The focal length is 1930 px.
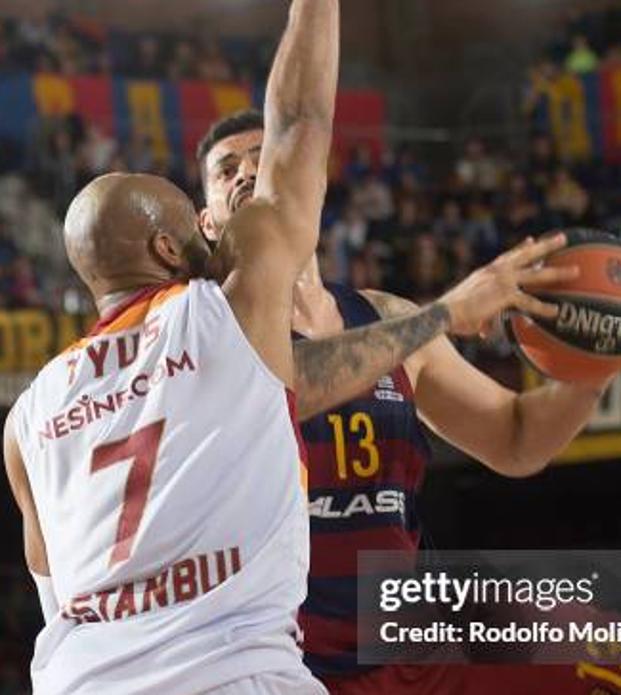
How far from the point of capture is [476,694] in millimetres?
5112

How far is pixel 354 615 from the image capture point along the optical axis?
4.96 m

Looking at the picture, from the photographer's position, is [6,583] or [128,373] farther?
[6,583]

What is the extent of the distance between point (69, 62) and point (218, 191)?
16655 millimetres

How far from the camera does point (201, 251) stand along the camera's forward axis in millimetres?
4272

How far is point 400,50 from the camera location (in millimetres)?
24230

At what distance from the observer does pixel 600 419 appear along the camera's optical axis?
53.8 ft

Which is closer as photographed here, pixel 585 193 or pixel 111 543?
pixel 111 543

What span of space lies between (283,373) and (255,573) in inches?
17.4

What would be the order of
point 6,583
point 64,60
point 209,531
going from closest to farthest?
point 209,531, point 6,583, point 64,60

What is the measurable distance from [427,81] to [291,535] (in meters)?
20.3

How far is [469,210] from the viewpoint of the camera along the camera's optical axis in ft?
62.3

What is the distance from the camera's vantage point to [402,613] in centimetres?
503

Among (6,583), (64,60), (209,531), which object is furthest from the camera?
(64,60)

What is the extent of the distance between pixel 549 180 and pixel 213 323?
1569 cm

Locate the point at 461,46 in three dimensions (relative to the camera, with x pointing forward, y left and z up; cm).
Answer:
(2420, -188, 374)

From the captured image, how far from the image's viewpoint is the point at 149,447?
12.6ft

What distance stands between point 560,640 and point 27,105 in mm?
16248

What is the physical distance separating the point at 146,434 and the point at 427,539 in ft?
6.22

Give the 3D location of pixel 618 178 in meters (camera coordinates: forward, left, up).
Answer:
(19.84, -3.15, 1.73)

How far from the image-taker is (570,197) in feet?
61.8

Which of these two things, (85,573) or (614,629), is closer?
(85,573)

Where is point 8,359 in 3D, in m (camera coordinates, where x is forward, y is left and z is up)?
(15.80, 2.47, -0.10)
